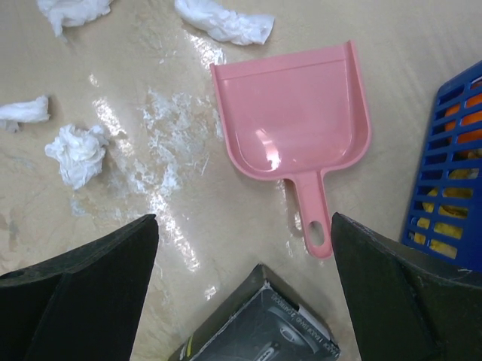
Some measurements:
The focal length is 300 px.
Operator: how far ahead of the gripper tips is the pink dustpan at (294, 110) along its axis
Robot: Still 0.171 m.
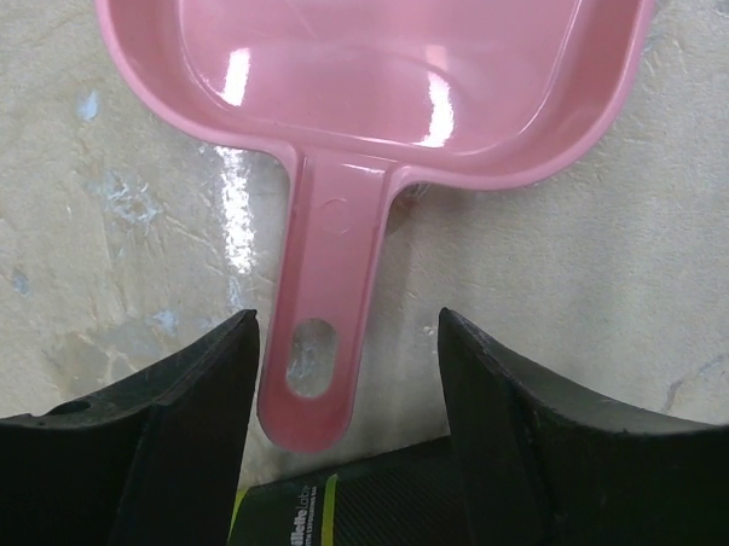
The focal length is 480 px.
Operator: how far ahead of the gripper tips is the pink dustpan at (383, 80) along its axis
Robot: Still 0.057 m.
